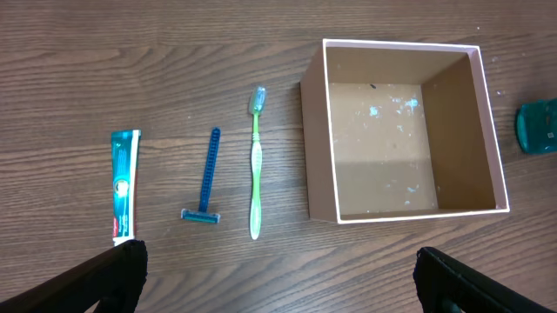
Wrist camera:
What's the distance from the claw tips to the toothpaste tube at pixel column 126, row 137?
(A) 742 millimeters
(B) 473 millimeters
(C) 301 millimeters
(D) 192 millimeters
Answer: C
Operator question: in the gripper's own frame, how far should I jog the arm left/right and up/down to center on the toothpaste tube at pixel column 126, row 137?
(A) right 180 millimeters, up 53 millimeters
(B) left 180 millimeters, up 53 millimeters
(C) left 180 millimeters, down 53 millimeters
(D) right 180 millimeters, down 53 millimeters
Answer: C
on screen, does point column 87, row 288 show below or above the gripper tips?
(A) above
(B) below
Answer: B
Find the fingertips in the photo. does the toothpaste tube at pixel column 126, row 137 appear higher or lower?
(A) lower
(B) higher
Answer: B
